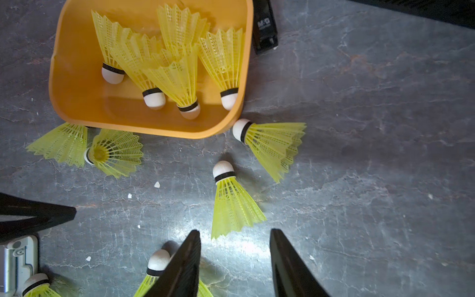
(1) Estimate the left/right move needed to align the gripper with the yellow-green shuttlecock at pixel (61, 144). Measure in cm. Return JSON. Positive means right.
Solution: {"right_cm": -24.0}
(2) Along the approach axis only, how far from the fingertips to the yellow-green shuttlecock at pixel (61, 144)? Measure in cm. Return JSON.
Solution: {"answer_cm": 14.1}
